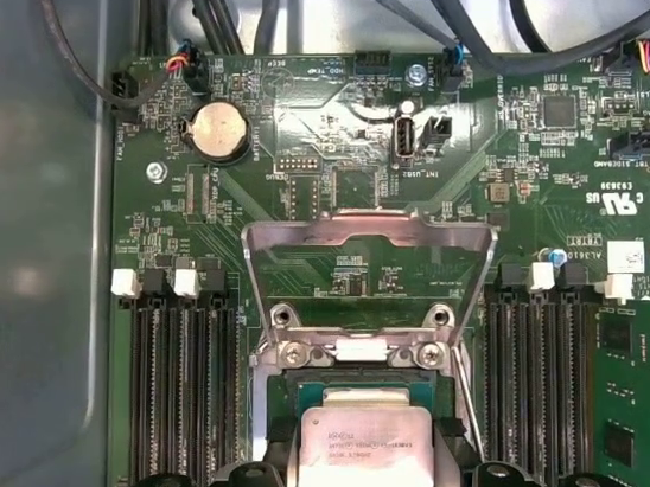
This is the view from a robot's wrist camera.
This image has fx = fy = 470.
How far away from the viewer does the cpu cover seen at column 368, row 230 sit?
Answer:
Roughly 0.167 m.
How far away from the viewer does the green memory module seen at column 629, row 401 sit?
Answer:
Roughly 0.138 m.
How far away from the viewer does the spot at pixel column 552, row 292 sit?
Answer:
Roughly 0.154 m.
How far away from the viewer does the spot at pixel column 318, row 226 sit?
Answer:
Roughly 0.166 m.
